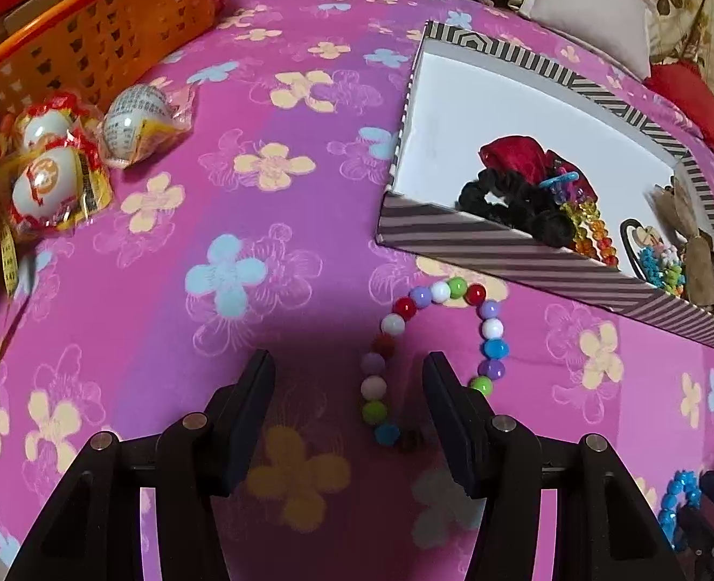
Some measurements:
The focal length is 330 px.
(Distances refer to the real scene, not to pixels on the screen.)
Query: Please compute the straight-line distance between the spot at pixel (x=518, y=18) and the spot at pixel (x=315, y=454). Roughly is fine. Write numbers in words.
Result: six hundred eighty-eight millimetres
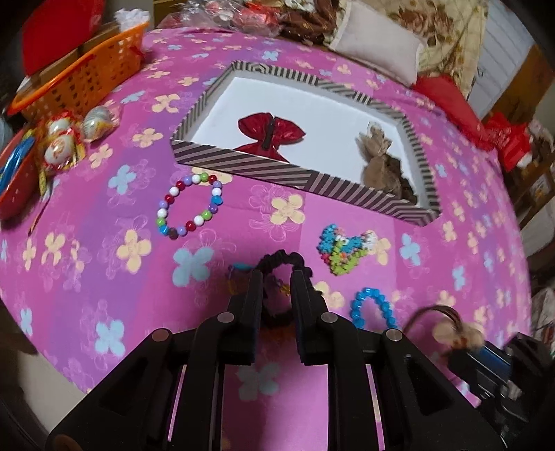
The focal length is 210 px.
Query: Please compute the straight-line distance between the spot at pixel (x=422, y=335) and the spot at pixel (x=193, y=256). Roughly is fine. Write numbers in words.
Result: two hundred sixty-two millimetres
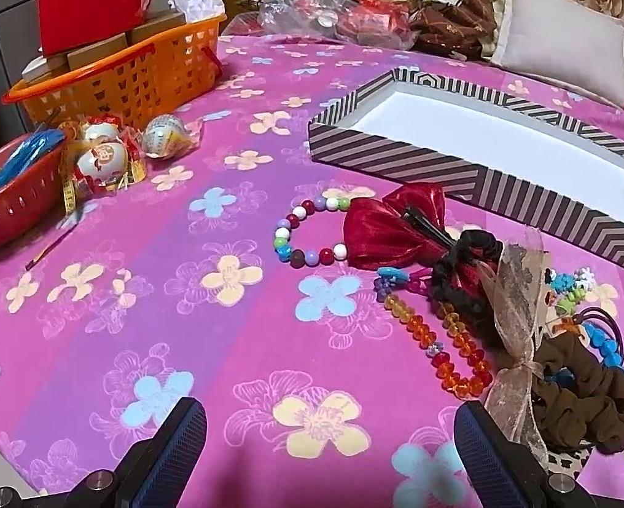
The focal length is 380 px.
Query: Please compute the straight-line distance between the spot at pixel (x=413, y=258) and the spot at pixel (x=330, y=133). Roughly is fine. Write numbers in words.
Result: one hundred thirty-nine millimetres
